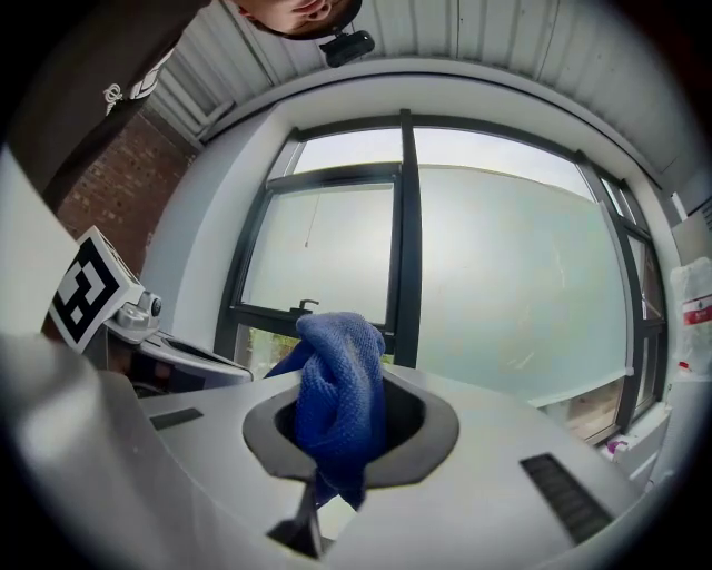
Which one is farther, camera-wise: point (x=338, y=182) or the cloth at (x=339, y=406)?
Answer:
Point (x=338, y=182) is farther.
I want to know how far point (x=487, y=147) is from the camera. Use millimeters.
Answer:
Point (x=487, y=147) sits about 763 millimeters away.
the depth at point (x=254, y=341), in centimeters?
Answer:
Point (x=254, y=341) sits about 87.6 centimeters away.
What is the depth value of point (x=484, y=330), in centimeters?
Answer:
Estimated at 54.5 centimeters.
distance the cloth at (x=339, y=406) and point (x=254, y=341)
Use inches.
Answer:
Roughly 41.3 inches in a straight line.
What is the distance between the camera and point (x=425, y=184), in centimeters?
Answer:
Somewhere near 76.8 centimeters.
